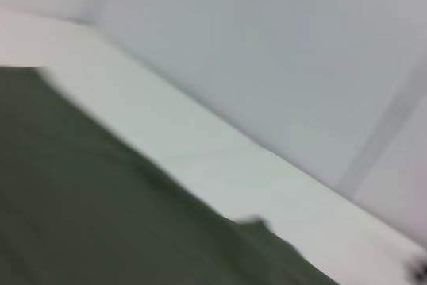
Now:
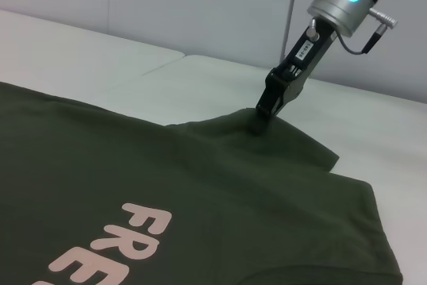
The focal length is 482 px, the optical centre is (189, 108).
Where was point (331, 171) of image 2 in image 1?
out of view
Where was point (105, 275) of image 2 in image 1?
out of view
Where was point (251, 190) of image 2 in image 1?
out of view
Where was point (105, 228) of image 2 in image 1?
out of view
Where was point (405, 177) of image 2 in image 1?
out of view
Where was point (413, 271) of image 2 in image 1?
out of view
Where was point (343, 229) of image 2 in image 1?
out of view
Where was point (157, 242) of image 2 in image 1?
out of view
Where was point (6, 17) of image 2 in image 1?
[90, 48]
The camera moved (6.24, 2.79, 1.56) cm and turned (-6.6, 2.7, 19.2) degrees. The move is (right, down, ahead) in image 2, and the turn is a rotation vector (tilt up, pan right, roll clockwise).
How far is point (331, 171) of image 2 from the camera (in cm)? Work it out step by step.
Same point in image 1: out of view, so can't triangulate
Estimated depth ≈ 51.0 cm
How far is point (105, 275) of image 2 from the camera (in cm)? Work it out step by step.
Same point in image 1: out of view, so can't triangulate
Estimated depth ≈ 33.6 cm
